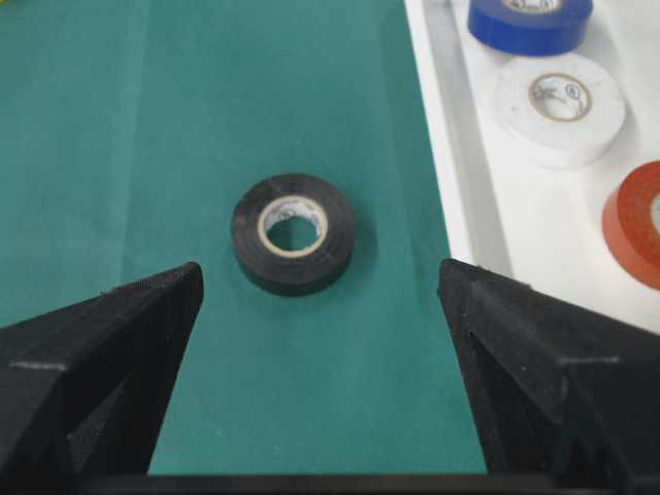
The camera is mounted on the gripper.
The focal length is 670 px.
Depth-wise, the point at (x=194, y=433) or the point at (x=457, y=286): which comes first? the point at (x=457, y=286)
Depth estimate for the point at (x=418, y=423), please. 32.9 centimetres
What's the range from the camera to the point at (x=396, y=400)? 33.4 centimetres
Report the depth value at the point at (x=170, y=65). 43.2 centimetres
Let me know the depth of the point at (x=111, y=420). 12.2 centimetres
